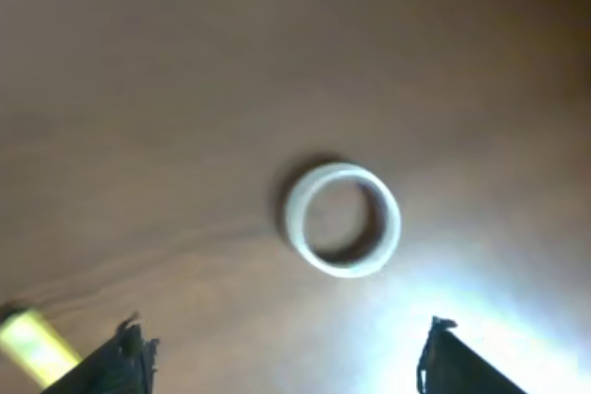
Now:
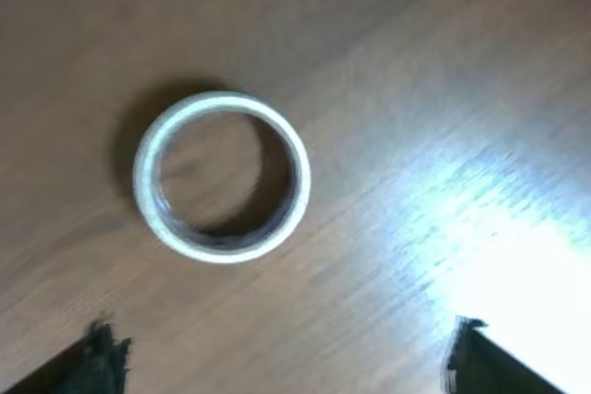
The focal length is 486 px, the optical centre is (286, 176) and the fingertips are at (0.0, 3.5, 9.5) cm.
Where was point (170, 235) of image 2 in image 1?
[305, 251]
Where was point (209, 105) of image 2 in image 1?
[347, 174]
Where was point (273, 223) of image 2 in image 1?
[371, 256]
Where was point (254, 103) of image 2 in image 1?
[376, 176]
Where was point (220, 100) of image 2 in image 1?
[353, 172]
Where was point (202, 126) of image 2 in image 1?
[338, 187]
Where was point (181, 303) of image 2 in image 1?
[290, 300]
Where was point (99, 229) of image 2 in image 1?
[244, 235]
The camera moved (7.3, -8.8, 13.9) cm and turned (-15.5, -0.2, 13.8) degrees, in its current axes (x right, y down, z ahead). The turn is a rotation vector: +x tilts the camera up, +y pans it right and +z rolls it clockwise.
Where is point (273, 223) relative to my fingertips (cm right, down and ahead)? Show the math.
Same point in image 1: (371, 256)
Lens distortion: small
Without the rotation = (371, 256) rotated by (15.5, 0.2, -13.8) degrees = (373, 102)
Parallax in y = 102 - 223 = -121 px
Pixels from centre = 102 - 176 = -74 px
Depth = (focal length * move down - pixels from centre * move ahead) / parallax = (486 * (-8.8) - (-74) * 13.9) / (-121) = (-4276.8 - (-1028.6)) / (-121) = -3248.2 / (-121) = 26.8 cm
Right of the camera = (x - centre x) * depth / focal length = (273 - 286) * 26.8 / 486 = -0.7 cm
Down from the camera = (y - centre y) * depth / focal length = (223 - 176) * 26.8 / 486 = 2.6 cm
From the fingertips = (right, down, depth) - fingertips = (-0.7, 2.6, 26.8) - (0.0, 3.5, 9.5) = (-0.7, -0.9, 17.3) cm
Between the fingers? no
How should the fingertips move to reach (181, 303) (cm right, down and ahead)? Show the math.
Same point in image 1: (290, 300)
Lens distortion: small
Without the rotation = (290, 300) rotated by (15.5, 0.2, -13.8) degrees = (305, 163)
Parallax in y = 163 - 303 = -140 px
Pixels from centre = 163 - 176 = -13 px
Depth = (focal length * move down - pixels from centre * move ahead) / parallax = (486 * (-8.8) - (-13) * 13.9) / (-140) = (-4276.8 - (-180.7)) / (-140) = -4096.1 / (-140) = 29.3 cm
Right of the camera = (x - centre x) * depth / focal length = (181 - 286) * 29.3 / 486 = -6.3 cm
Down from the camera = (y - centre y) * depth / focal length = (303 - 176) * 29.3 / 486 = 7.7 cm
From the fingertips = (right, down, depth) - fingertips = (-6.3, 7.7, 29.3) - (0.0, 3.5, 9.5) = (-6.3, 4.2, 19.8) cm
Between the fingers? no
